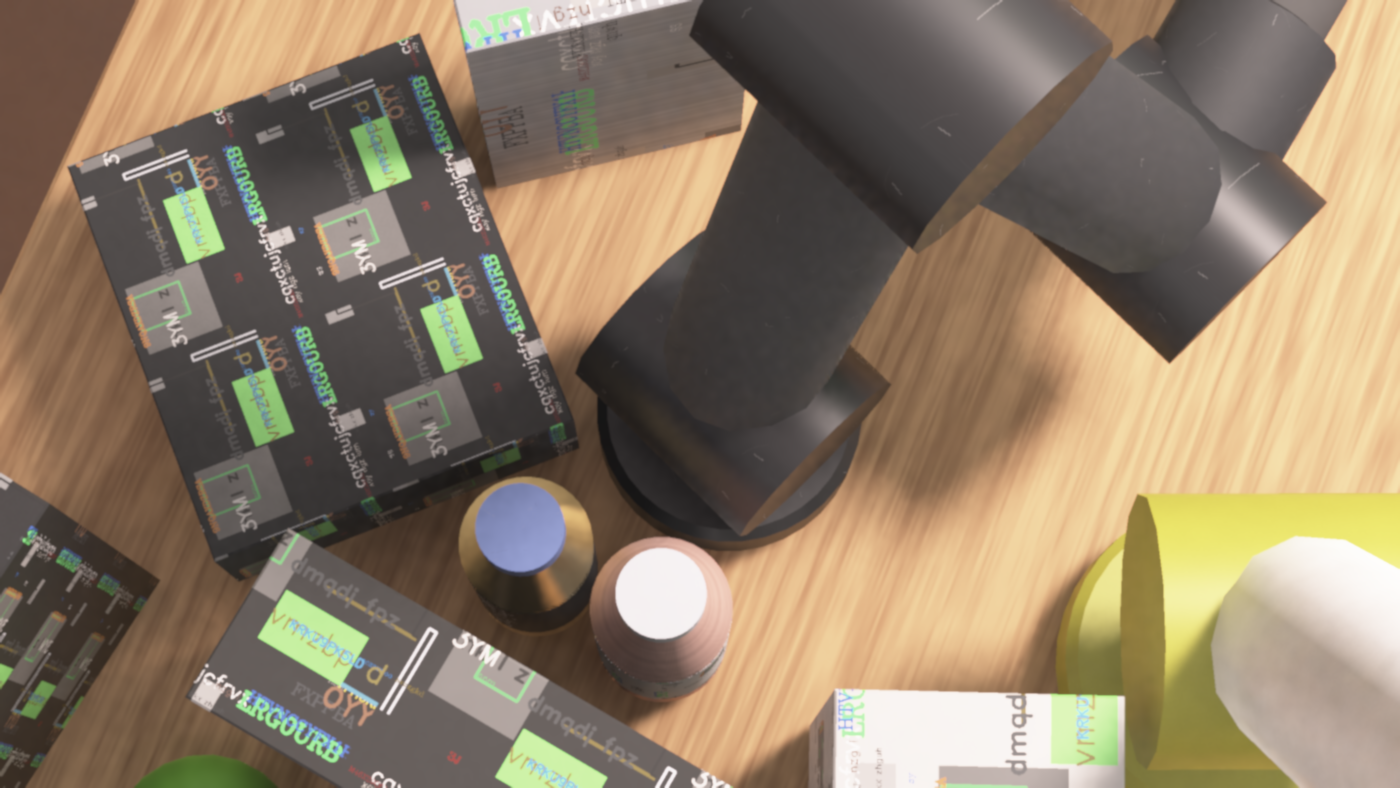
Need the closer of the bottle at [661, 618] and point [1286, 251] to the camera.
It looks like the bottle at [661, 618] is nearer.
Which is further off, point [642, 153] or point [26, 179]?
That would be point [26, 179].
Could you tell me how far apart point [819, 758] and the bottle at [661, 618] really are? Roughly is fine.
Looks like 4 inches.
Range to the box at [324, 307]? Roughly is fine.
41 inches or so.
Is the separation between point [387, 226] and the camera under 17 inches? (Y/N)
N
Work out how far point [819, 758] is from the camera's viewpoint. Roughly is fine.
I'd say 39 inches.
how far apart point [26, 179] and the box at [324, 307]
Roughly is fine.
About 31 inches apart.
